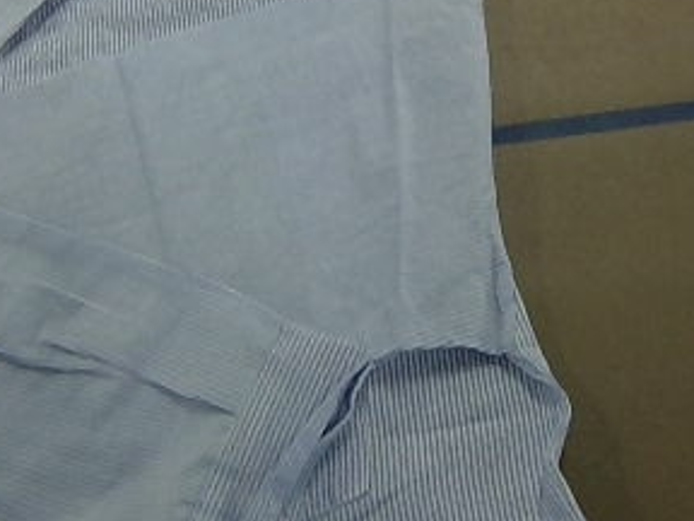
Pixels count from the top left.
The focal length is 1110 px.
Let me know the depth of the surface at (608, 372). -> ~0.472 m.
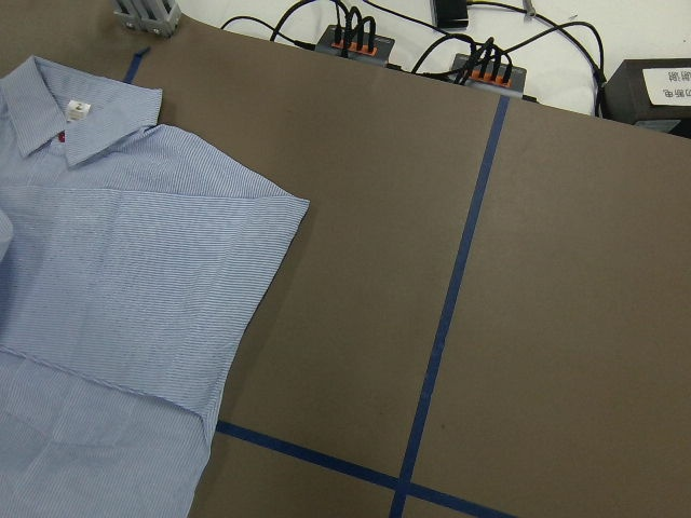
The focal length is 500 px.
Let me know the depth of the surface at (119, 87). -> ~0.545 m.
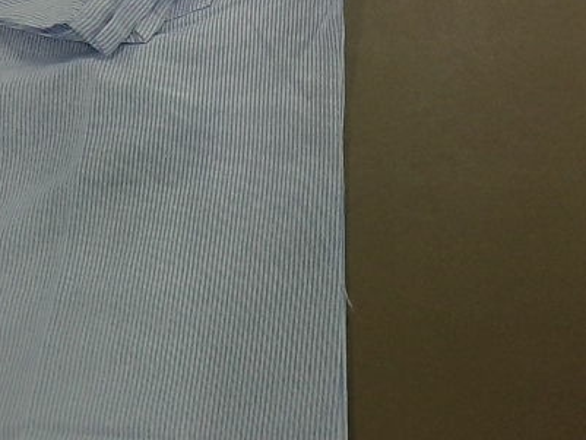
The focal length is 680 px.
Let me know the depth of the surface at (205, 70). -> ~0.395 m.
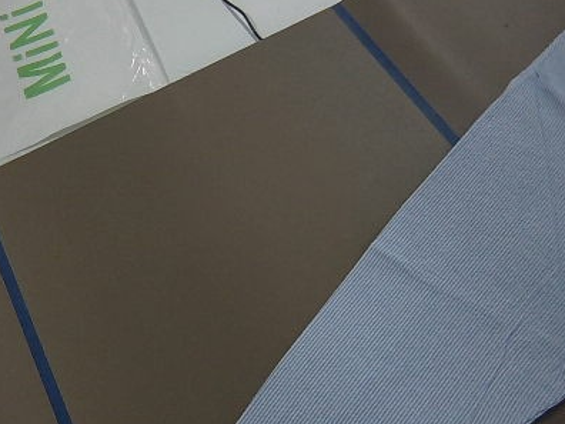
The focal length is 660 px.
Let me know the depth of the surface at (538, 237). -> ~0.557 m.
